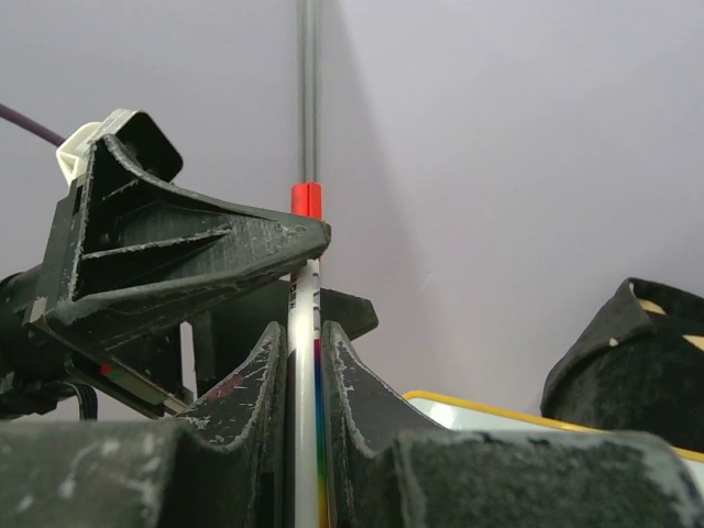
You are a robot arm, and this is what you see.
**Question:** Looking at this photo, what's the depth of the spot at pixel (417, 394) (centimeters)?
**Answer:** 43

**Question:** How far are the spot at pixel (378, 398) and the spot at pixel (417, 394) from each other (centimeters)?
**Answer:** 36

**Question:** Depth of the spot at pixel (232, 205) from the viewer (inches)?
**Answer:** 6

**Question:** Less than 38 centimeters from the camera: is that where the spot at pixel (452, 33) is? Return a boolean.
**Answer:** False

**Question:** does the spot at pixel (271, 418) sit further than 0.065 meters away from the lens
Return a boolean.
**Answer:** True

